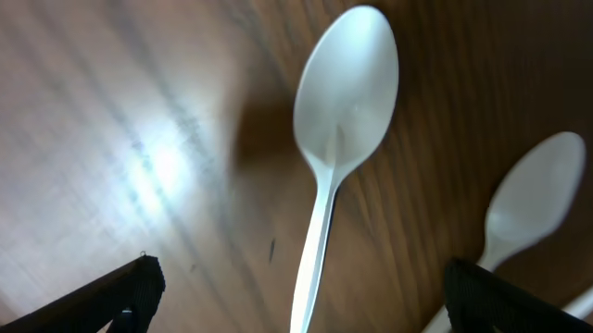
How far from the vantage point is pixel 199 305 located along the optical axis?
0.525 ft

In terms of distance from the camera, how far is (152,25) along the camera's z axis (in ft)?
0.37

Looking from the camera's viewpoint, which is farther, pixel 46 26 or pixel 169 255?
pixel 169 255

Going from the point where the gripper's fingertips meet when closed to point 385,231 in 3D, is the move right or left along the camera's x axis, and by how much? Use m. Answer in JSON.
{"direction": "right", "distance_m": 0.044}

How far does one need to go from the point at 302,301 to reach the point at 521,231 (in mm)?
119

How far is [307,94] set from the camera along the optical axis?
0.11 meters

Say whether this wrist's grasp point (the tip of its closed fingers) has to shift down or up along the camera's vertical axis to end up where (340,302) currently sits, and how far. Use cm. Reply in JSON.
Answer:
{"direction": "down", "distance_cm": 4.1}

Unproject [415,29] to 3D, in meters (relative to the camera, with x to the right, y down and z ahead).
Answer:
(0.046, -0.054, 0.117)

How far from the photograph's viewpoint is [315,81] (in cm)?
11.2

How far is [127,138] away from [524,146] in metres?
0.18

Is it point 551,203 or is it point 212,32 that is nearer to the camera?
point 212,32

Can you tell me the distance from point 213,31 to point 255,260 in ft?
0.35

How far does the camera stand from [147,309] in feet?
0.29

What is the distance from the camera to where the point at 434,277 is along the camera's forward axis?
0.527 ft

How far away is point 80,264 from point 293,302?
109 millimetres

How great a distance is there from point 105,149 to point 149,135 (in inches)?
0.81

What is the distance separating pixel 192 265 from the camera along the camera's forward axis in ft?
0.49

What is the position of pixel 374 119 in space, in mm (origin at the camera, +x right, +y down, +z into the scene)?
(30, -19, 118)

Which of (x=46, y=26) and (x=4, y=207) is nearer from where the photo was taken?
(x=46, y=26)

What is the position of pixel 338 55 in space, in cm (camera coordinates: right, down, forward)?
(1.4, -4.0, 10.8)

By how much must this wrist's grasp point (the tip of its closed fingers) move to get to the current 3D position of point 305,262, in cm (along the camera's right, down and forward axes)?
(0.4, 1.5, 5.8)

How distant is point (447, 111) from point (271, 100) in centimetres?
7.5

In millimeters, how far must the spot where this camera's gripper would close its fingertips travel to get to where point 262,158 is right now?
55

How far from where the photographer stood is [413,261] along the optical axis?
15.6cm

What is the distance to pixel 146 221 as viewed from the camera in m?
0.14
